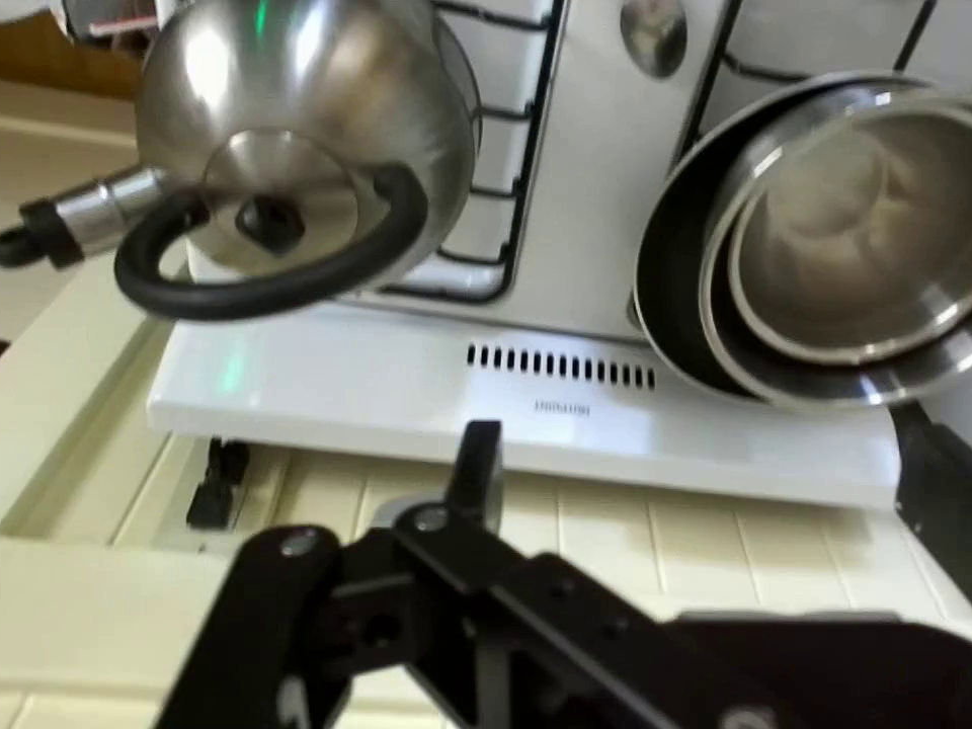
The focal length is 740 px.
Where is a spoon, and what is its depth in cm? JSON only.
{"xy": [653, 34], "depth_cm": 47.0}
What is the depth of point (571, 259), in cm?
58.7
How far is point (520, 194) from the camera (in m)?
0.548
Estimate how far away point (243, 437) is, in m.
0.555
